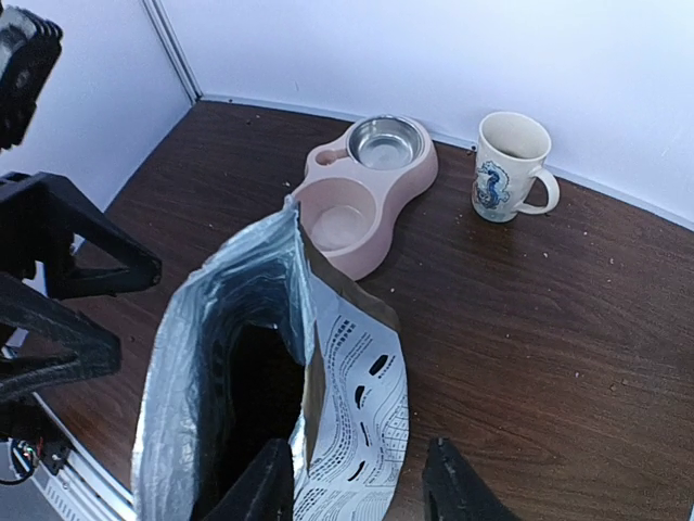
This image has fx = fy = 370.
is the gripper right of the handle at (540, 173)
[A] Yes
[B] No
[B] No
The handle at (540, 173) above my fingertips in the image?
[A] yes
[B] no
[A] yes
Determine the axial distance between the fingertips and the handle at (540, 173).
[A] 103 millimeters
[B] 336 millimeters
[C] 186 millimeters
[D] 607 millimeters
[B] 336 millimeters
